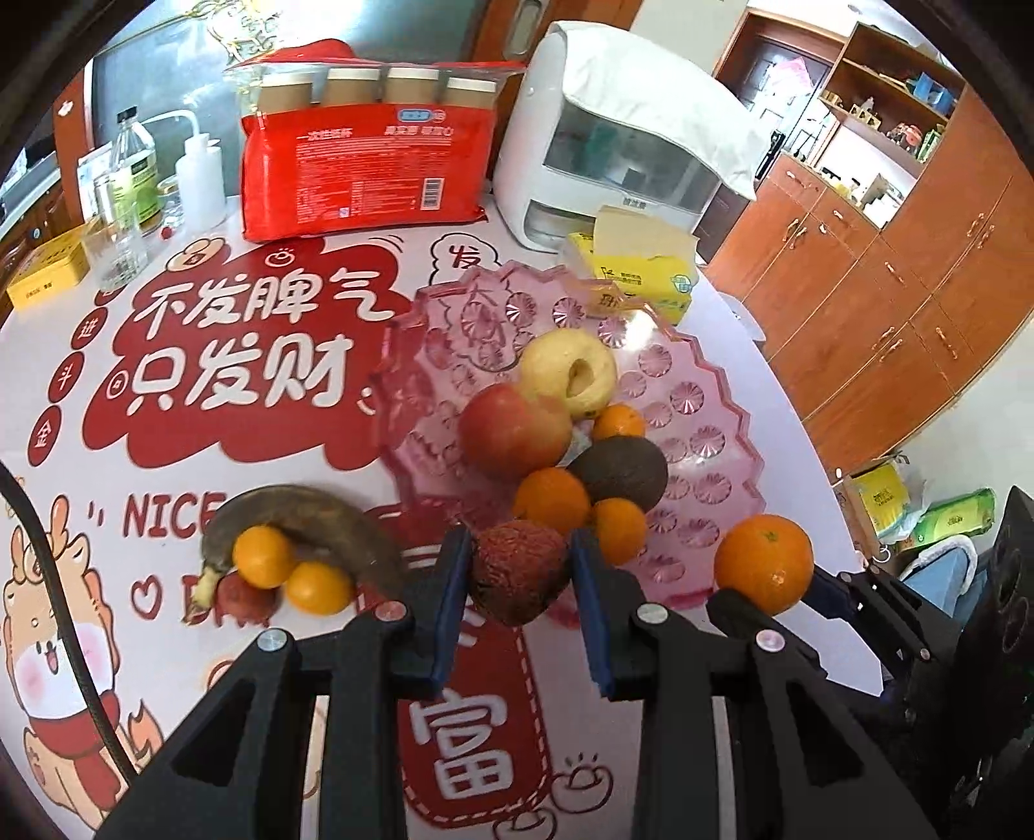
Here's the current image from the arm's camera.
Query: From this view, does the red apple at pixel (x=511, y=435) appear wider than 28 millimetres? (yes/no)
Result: Yes.
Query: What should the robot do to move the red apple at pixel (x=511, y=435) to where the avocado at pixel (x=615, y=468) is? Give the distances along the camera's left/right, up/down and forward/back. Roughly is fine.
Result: Right: 63 millimetres, then down: 19 millimetres, then forward: 12 millimetres.
